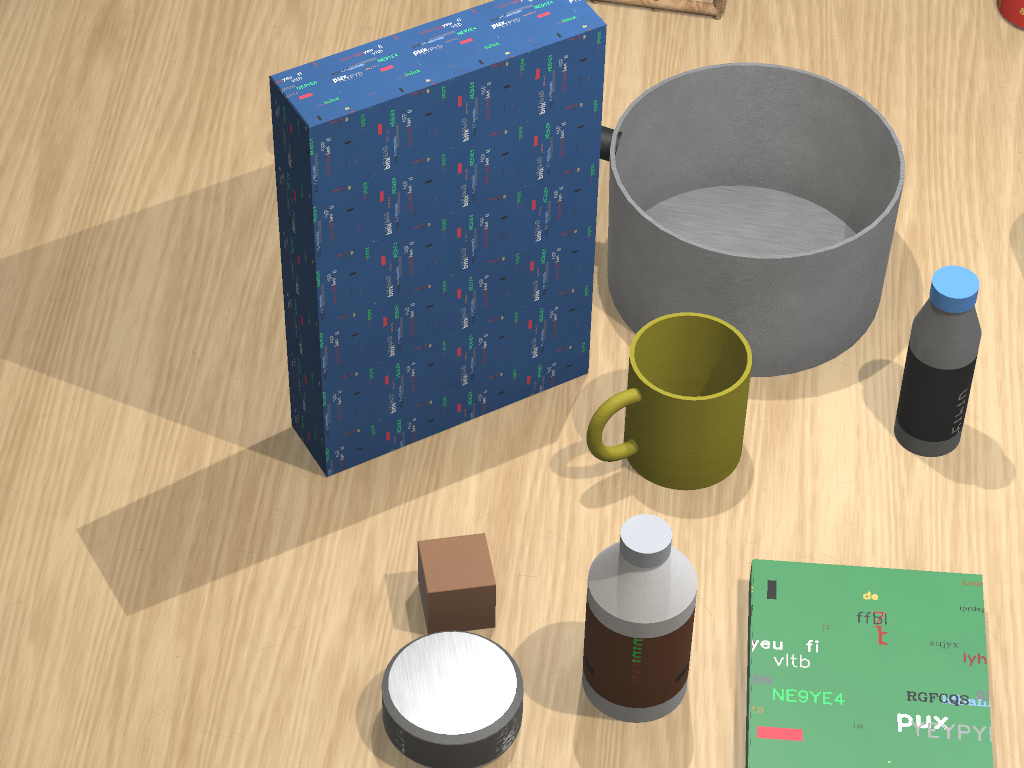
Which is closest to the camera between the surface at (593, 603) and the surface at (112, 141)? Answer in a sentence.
In the comparison between the surface at (593, 603) and the surface at (112, 141), the closer to the camera is the surface at (593, 603).
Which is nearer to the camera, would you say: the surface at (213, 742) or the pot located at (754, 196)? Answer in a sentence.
The nearer to the camera, of the surface at (213, 742) and the pot located at (754, 196), is the surface at (213, 742).
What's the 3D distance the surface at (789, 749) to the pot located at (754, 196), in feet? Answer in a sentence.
Going straight from the surface at (789, 749) to the pot located at (754, 196) covers 1.7 feet.
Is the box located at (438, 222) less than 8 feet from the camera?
yes
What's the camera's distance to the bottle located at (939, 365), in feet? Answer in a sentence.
The z-distance from the camera to the bottle located at (939, 365) is 5.6 feet.
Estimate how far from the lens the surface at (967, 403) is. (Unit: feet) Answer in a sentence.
From the viewpoint of this photo, the surface at (967, 403) is 5.8 feet away.
